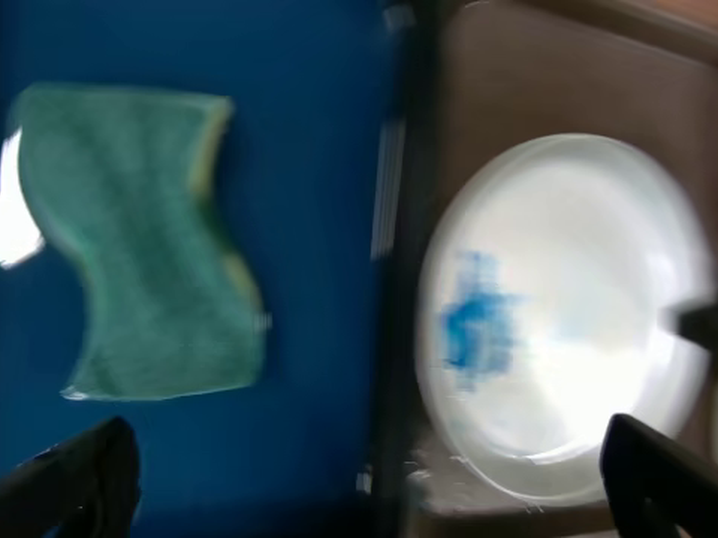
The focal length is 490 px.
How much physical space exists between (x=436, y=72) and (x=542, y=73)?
86mm

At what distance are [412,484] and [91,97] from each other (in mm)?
220

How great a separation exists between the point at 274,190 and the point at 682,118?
0.254 meters

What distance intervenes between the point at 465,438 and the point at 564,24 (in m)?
0.229

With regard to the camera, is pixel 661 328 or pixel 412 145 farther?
pixel 661 328

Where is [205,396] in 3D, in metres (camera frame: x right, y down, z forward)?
(-0.066, 0.055, 0.211)

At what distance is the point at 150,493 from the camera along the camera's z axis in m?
0.205

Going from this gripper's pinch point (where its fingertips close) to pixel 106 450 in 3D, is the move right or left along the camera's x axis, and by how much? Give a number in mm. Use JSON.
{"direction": "left", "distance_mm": 46}

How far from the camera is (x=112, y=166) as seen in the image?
0.563ft

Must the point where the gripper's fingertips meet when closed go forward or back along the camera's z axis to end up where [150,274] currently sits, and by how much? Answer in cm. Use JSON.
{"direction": "forward", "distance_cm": 8.3}

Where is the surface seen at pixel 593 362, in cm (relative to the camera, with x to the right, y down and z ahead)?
(13.4, 5.3, 27.3)

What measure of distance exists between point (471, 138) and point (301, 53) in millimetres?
94

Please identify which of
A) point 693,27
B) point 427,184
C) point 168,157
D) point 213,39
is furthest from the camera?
point 693,27

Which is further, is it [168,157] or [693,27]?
[693,27]

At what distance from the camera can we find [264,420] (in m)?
0.218

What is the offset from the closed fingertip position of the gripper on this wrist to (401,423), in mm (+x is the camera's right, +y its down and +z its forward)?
(18, 34, 118)

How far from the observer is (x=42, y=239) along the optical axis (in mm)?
190

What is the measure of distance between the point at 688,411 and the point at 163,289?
31.8 centimetres

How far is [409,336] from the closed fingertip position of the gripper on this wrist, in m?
0.119

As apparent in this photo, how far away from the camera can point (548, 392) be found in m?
0.265

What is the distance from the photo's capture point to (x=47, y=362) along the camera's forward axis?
0.192 m

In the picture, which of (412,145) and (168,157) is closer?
(168,157)

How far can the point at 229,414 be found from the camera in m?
0.214

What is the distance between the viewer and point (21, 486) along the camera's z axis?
0.222ft

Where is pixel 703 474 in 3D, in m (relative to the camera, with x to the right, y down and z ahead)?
(0.049, 0.029, 0.067)

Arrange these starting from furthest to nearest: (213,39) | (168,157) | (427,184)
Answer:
(427,184) > (213,39) > (168,157)

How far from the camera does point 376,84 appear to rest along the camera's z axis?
22.7 centimetres
